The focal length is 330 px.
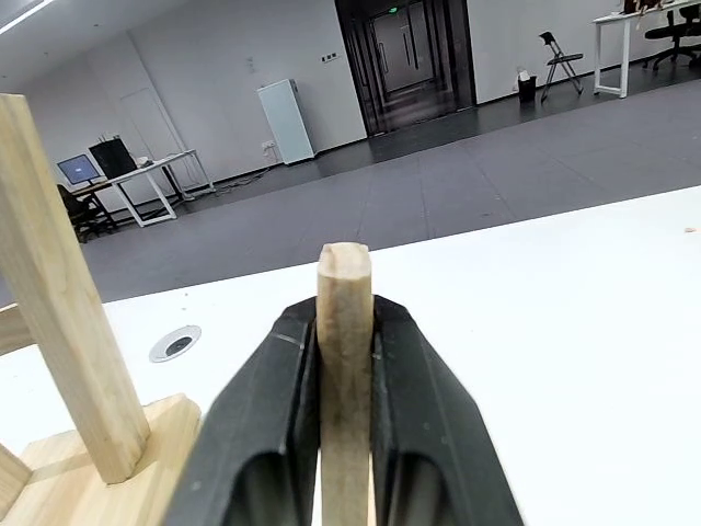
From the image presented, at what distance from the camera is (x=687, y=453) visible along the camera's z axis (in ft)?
0.519

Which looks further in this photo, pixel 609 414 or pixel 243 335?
pixel 243 335

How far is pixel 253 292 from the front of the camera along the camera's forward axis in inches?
17.10

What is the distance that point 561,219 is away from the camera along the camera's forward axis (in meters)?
0.362

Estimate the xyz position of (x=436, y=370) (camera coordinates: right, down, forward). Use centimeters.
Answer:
(1.7, 1.7, 6.3)

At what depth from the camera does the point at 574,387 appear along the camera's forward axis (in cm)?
20.3

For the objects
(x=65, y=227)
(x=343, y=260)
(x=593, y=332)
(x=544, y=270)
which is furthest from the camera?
(x=544, y=270)

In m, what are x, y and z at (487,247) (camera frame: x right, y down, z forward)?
(0.151, -0.037, 0.361)

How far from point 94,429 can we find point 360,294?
0.208m

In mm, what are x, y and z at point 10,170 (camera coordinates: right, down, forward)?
(-152, -50, 146)

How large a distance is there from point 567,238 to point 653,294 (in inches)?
3.95

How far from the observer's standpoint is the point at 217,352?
1.136 feet

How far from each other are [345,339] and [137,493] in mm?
206

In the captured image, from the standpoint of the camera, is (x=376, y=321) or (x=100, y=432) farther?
(x=100, y=432)

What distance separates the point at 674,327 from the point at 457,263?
0.174 m

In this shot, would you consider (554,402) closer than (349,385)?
No

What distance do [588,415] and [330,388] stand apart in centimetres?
18.5

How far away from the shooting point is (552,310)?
25.8cm

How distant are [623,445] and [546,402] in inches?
1.56

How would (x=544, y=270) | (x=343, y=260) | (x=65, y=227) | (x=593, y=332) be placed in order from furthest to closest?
(x=544, y=270)
(x=593, y=332)
(x=65, y=227)
(x=343, y=260)

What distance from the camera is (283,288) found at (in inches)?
16.50

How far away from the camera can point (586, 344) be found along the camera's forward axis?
22.4 cm

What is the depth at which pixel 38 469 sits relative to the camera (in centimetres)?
23.8
